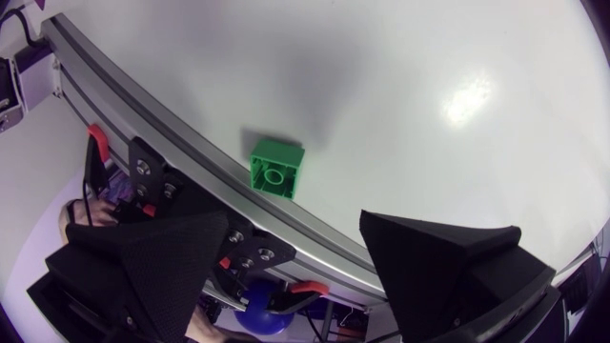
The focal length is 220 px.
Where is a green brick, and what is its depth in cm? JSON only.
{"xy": [277, 169], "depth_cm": 13.9}
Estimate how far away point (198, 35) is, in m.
0.11
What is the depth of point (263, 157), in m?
0.13
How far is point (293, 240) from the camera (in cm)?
16.2
